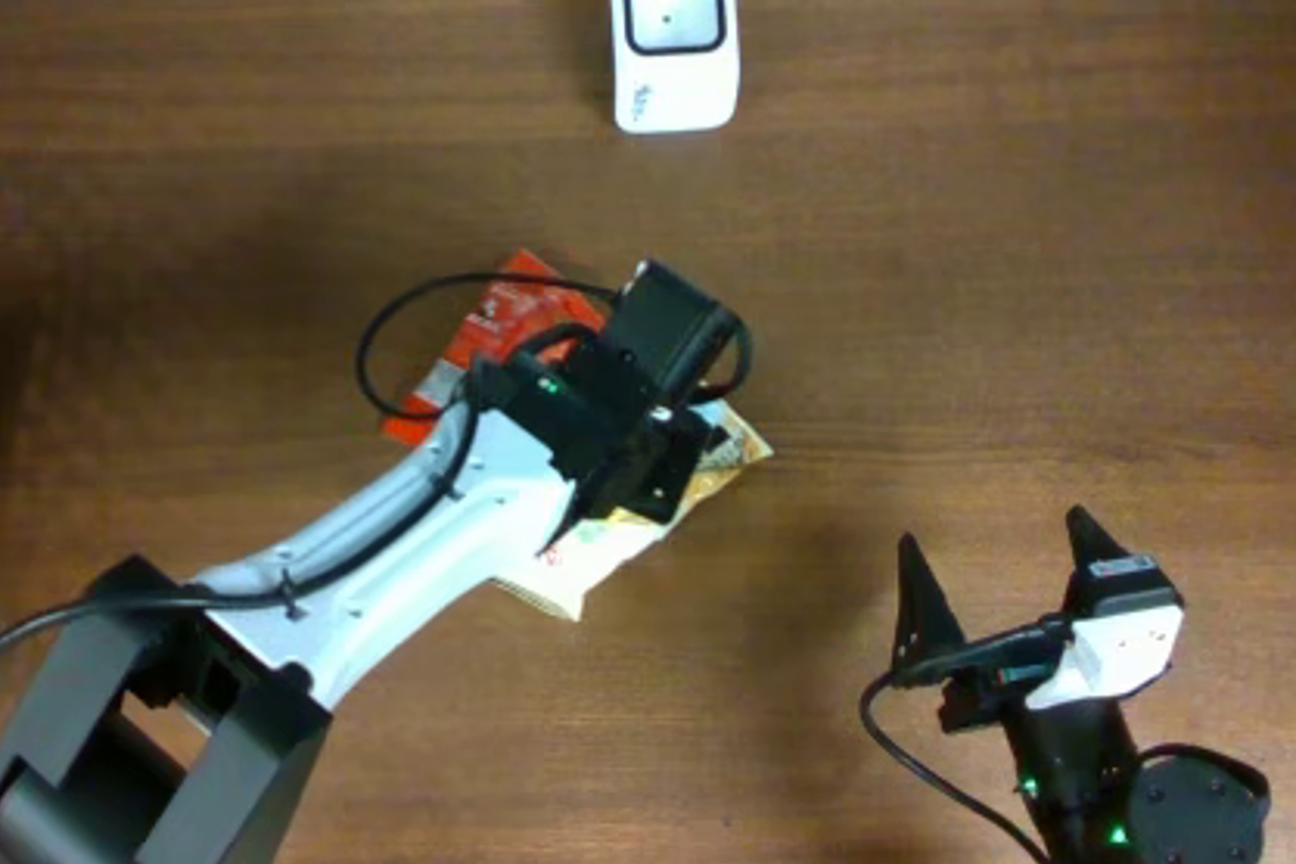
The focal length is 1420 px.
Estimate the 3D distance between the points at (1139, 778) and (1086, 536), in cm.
18.5
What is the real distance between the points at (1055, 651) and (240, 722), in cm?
43.0
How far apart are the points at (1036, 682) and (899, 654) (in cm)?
7.7
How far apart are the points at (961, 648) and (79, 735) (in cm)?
42.7
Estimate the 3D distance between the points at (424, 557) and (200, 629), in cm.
9.0
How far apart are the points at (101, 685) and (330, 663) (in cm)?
7.4
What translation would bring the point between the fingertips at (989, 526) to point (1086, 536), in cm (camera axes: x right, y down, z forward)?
5.0, 0.5, -0.6
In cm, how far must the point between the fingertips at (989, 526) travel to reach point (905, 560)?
5.3
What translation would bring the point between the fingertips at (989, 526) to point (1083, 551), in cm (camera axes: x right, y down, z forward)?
5.1, 1.4, 0.2
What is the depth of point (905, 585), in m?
0.756
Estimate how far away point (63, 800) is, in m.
0.474
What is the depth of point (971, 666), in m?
0.703
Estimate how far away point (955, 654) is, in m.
0.696
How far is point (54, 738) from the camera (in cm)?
46.9
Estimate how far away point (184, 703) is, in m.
0.502
